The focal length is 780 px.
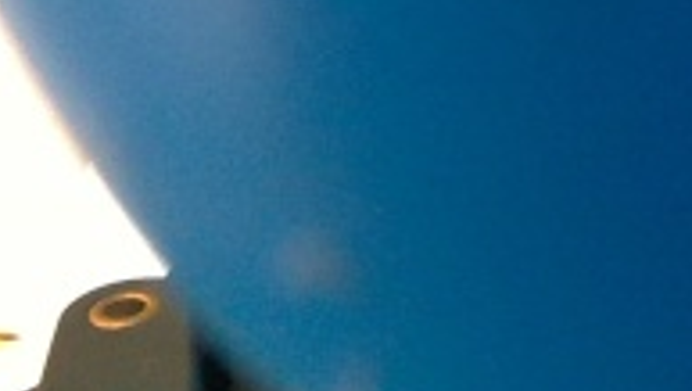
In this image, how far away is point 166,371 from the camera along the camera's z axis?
77 millimetres

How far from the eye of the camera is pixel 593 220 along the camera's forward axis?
0.052 m

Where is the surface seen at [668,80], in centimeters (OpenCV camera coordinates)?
(2.0, -0.7, 4.5)

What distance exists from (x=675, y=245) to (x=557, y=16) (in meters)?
0.017

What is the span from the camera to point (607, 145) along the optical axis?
4.9 cm

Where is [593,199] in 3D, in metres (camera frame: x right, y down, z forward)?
(0.017, 0.000, 0.051)

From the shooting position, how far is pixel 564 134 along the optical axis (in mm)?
50

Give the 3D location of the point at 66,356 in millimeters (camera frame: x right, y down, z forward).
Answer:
(-26, 15, 80)

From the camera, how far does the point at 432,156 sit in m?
0.055

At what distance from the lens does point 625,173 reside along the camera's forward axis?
49 millimetres

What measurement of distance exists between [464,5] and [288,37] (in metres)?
0.013

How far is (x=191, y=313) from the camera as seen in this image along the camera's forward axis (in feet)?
0.278

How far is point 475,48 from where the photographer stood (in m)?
0.050

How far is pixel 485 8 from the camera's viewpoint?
4.8 cm
